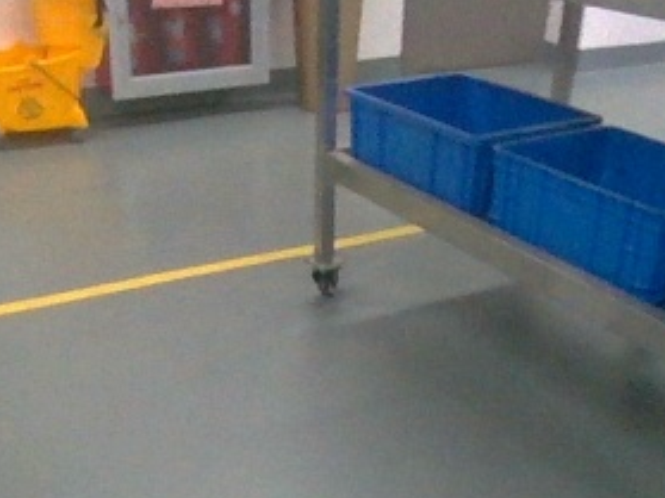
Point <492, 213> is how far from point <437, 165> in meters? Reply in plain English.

They're about 0.19 metres apart.

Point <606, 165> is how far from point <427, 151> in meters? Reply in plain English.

They're about 0.38 metres apart.

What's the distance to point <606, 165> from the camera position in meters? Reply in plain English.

Estimated at 2.09 metres.

